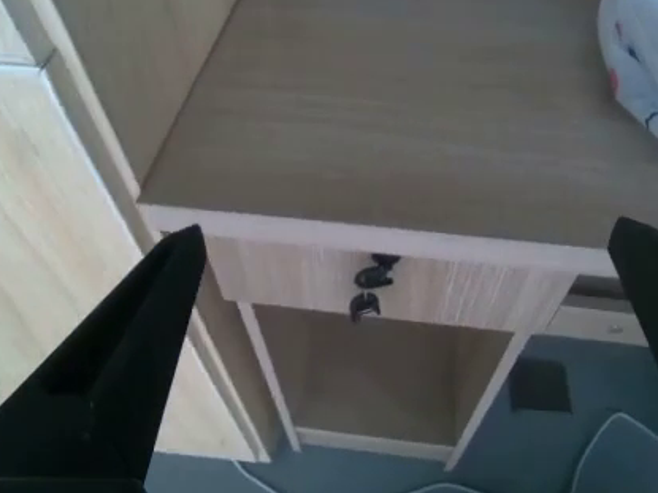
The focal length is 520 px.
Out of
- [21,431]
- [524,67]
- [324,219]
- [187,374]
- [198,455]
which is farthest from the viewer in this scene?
[198,455]

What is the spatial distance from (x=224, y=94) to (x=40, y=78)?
173mm

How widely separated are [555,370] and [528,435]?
0.522 ft

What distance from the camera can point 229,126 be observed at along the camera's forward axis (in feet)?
1.378

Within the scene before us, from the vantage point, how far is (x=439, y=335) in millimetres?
951

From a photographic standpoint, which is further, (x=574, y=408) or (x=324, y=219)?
(x=574, y=408)

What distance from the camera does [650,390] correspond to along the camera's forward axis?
1037mm

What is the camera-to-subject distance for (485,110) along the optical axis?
0.426 meters

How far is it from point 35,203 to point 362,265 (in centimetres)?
23.7

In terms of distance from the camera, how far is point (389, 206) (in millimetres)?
363

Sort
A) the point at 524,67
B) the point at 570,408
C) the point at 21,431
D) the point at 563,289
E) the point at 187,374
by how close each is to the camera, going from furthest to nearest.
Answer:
the point at 570,408 → the point at 187,374 → the point at 524,67 → the point at 563,289 → the point at 21,431

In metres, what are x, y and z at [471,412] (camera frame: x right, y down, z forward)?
(0.196, 0.229, 0.703)

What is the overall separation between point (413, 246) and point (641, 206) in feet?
0.542

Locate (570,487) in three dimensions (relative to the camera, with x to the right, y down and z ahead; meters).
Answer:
(0.444, 0.444, 0.930)

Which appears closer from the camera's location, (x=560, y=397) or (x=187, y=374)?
(x=187, y=374)

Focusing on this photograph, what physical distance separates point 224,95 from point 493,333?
15.44 inches

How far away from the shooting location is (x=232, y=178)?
385 millimetres

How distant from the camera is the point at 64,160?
33.7cm

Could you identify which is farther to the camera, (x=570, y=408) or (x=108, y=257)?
(x=570, y=408)

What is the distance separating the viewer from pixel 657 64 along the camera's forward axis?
1.210ft

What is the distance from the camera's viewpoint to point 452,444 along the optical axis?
842mm

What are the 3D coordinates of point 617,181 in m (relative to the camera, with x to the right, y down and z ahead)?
(0.211, -0.047, 0.375)

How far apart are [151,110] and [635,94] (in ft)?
1.196
